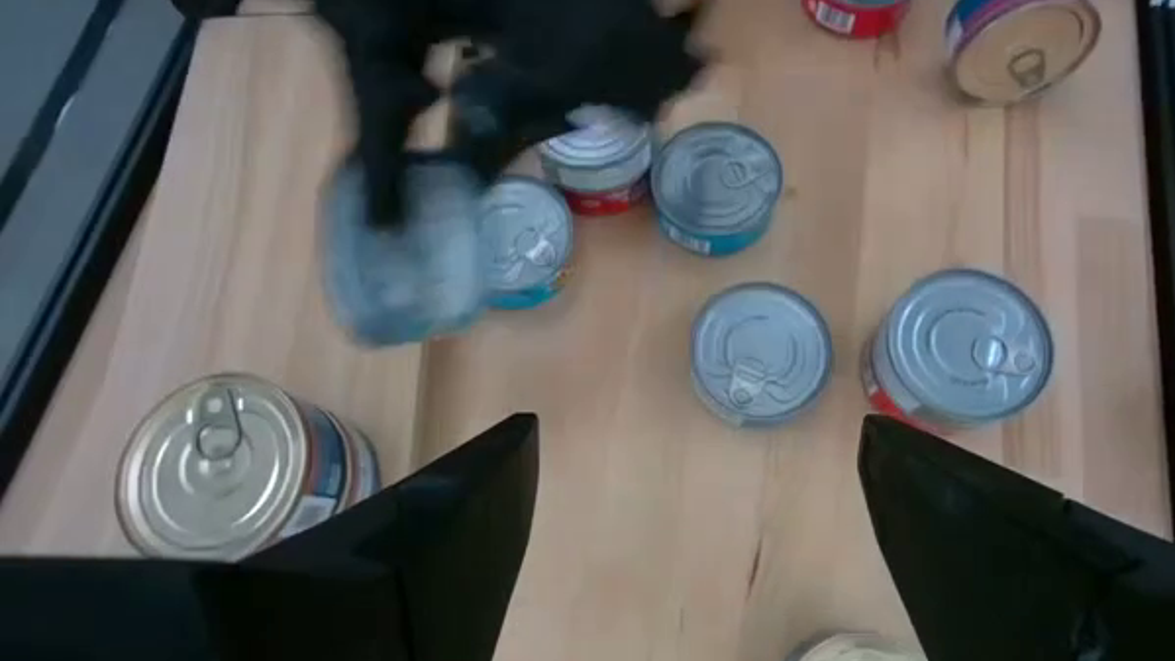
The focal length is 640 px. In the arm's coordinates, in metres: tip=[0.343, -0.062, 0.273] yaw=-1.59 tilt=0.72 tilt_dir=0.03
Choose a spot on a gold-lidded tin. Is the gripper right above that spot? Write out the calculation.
Gold-lidded tin: pixel (238, 459)
Going straight down, the gripper lands at: (673, 545)
Offset right in the picture ≈ -0.191 m
Offset up in the picture ≈ 0.028 m
Picture right, in the arm's axes = (cos(yaw), sin(yaw)) = (cos(-1.59), sin(-1.59)) = (-0.019, -1.000)
Picture up, in the arm's axes = (-sin(yaw), cos(yaw)) = (1.000, -0.019)
Move = offset right × picture right + offset up × picture up = -0.191 × (-0.019, -1.000) + 0.028 × (1.000, -0.019) = (0.032, 0.190) m
Target = tip + move = (0.343, -0.062) + (0.032, 0.190) = (0.375, 0.128) m
Distance to move = √(0.032² + 0.190²) = 0.193 m
Lined up (within 0.02 m)? 0.193 ≥ 0.02, so no
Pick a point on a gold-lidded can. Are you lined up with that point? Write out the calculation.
Gold-lidded can: pixel (848, 658)
Going straight down, the gripper lands at: (673, 545)
Offset right in the picture ≈ 0.084 m
Offset up in the picture ≈ -0.055 m
Picture right, in the arm's axes = (cos(yaw), sin(yaw)) = (cos(-1.59), sin(-1.59)) = (-0.019, -1.000)
Picture up, in the arm's axes = (-sin(yaw), cos(yaw)) = (1.000, -0.019)
Move = offset right × picture right + offset up × picture up = 0.084 × (-0.019, -1.000) + (-0.055) × (1.000, -0.019) = (-0.057, -0.083) m
Target = tip + move = (0.343, -0.062) + (-0.057, -0.083) = (0.286, -0.145) m
Distance to move = √((-0.057)² + (-0.083)²) = 0.101 m
Lined up (within 0.02 m)? 0.101 ≥ 0.02, so no
